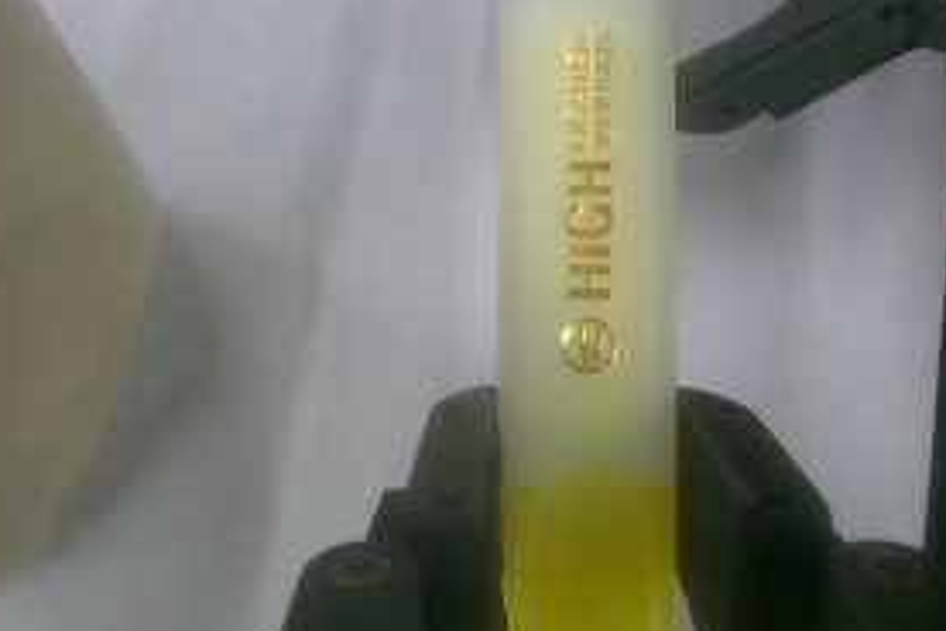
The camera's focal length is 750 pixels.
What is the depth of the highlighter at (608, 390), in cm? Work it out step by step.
Real size: about 2.0 cm
Edges: (502, 390), (673, 390)
Apparent size = 673 - 502 = 171 px
Distance from the camera = focal length * real size / apparent size = 750 * 2.0 / 171 = 8.8 cm
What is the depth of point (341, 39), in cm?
15.8
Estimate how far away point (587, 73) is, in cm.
8.3
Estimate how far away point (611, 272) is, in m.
0.084
